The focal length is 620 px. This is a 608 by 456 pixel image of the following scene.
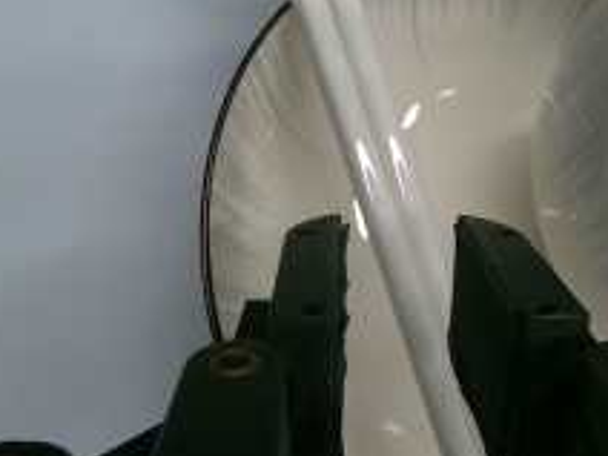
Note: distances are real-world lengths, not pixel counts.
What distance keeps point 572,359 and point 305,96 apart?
97 mm

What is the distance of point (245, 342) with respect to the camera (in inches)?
2.89

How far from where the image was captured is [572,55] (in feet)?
0.415

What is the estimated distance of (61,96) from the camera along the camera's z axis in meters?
0.155

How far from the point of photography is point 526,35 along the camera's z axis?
0.182 meters

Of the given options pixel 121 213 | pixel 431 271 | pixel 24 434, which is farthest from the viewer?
pixel 121 213

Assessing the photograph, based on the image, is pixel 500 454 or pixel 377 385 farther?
pixel 377 385

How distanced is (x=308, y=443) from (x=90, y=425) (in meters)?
0.069

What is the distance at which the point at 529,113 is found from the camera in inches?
7.05

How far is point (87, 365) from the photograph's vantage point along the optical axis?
13.3 cm

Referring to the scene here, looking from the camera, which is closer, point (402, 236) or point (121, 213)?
point (402, 236)

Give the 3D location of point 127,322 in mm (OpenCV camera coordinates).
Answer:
(-38, 21, 138)

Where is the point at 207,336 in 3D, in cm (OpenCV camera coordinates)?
(-2.1, 2.5, 14.1)

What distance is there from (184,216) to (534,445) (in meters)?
0.100

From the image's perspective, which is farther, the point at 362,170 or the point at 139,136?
the point at 139,136

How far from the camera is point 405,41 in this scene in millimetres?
169

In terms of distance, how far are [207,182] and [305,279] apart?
0.042 m

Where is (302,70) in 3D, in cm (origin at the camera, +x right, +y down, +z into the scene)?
(0.0, -3.6, 14.8)

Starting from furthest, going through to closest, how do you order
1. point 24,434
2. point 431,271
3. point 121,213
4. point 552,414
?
point 121,213
point 24,434
point 431,271
point 552,414

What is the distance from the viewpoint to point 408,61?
6.70 inches

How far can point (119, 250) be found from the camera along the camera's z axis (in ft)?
0.472

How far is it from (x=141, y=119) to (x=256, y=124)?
3.7 centimetres

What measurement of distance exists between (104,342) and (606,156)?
0.106 meters
